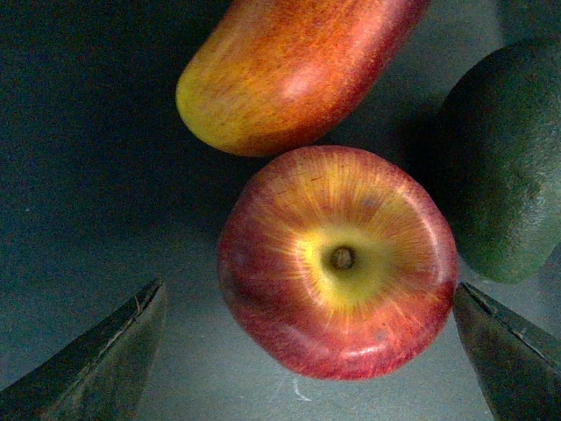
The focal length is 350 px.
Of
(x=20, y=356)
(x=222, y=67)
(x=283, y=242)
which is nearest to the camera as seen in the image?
(x=283, y=242)

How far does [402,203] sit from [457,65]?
4.50 inches

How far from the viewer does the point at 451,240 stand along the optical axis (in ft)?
0.335

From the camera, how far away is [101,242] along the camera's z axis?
6.09 inches

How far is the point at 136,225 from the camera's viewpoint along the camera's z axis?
0.156 meters

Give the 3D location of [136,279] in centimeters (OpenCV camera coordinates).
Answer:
(-6.5, 2.9, 15.6)

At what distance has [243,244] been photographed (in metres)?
0.098

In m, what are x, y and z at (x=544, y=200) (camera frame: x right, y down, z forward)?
(0.091, -0.005, 0.119)

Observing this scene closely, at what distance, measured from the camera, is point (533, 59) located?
0.414 feet

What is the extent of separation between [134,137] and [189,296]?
76mm

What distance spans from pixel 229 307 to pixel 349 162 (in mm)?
55

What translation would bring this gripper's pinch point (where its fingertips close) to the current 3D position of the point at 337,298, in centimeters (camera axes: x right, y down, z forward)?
(0.8, 0.0, -0.5)

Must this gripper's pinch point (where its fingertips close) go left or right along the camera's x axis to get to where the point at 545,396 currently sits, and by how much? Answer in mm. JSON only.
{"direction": "right", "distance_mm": 46}

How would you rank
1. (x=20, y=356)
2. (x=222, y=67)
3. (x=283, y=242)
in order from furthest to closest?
(x=20, y=356), (x=222, y=67), (x=283, y=242)

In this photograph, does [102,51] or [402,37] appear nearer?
[402,37]

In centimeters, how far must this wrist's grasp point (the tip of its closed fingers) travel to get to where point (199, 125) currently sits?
7.1

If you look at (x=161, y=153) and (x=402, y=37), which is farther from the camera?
(x=161, y=153)

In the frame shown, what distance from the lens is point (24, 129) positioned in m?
0.151

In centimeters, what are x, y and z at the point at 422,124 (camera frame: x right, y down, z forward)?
(6.8, -4.3, 16.7)

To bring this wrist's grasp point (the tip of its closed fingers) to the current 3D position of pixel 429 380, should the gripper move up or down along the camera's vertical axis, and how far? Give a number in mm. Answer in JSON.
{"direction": "down", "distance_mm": 58}

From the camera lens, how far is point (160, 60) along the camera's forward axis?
15.8 centimetres

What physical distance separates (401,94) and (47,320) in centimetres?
19.1

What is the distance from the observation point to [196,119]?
0.125 m

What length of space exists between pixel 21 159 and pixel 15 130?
0.042 feet

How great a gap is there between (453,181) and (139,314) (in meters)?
0.122

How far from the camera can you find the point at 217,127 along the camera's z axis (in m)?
0.123

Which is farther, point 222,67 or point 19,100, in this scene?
point 19,100
